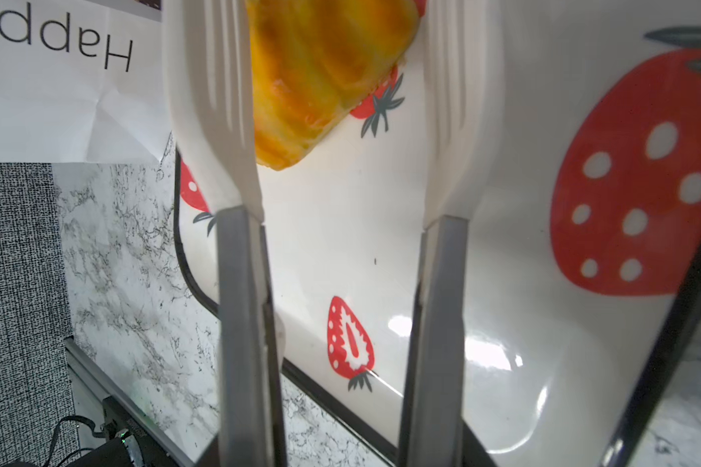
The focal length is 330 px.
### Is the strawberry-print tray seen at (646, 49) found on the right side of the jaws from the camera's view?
Yes.

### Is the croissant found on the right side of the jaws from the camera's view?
No.

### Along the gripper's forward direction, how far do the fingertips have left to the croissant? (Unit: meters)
Around 0.076 meters.

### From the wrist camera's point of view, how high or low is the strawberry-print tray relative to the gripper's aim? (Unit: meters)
0.086 meters up.

